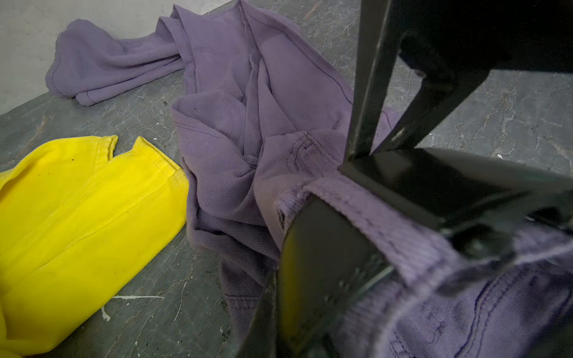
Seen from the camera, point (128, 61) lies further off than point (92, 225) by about 9.5 cm.
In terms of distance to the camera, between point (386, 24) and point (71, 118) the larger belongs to point (71, 118).
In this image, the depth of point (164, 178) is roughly 25.7 cm.
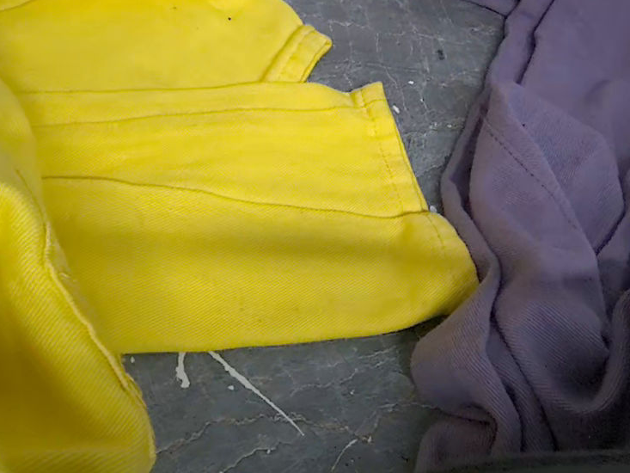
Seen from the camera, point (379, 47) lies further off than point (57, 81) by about 8.2 cm.
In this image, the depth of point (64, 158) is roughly 28.0 cm.
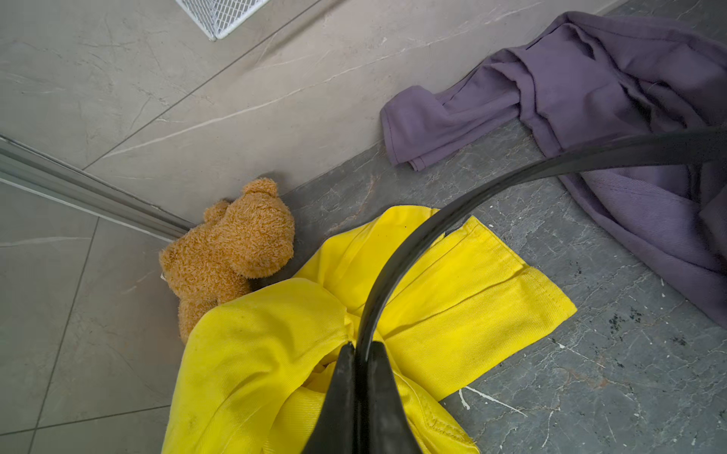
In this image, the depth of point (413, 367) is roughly 30.8 cm.
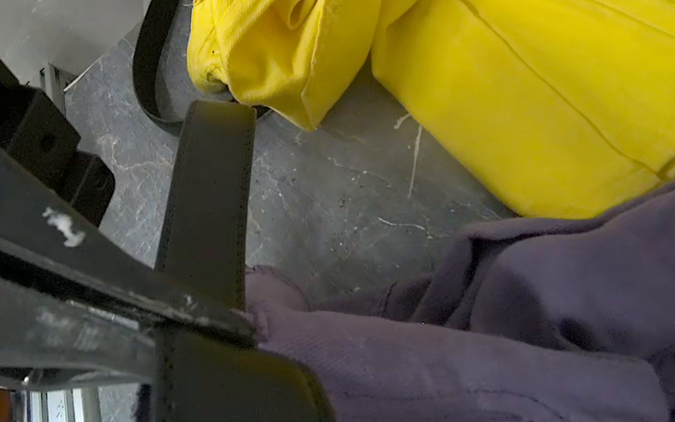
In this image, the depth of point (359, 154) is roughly 37.5 cm.
